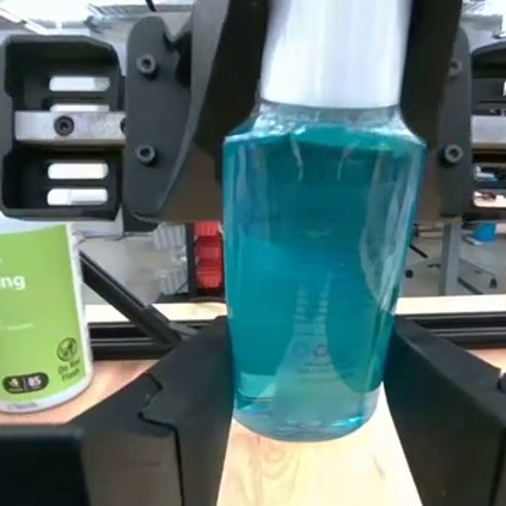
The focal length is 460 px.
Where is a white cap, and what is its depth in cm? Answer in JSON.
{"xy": [336, 40], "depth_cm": 7.1}
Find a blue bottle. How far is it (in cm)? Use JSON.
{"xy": [323, 155], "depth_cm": 7.6}
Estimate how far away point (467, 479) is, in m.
0.068
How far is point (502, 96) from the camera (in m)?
0.151
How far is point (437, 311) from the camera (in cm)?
64.4
